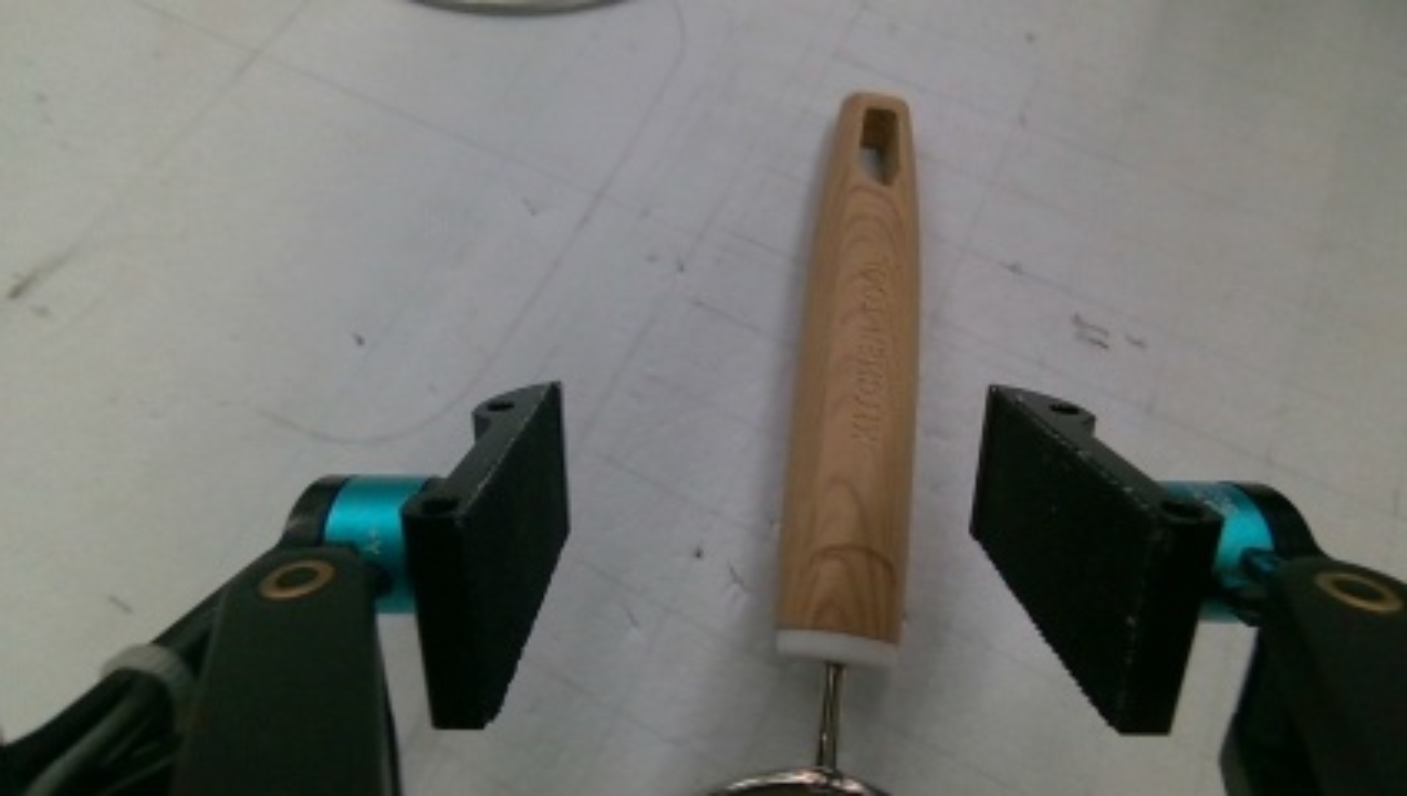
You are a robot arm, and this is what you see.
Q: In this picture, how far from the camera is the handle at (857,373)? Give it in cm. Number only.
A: 13.2
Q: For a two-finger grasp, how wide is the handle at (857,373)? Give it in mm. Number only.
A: 22
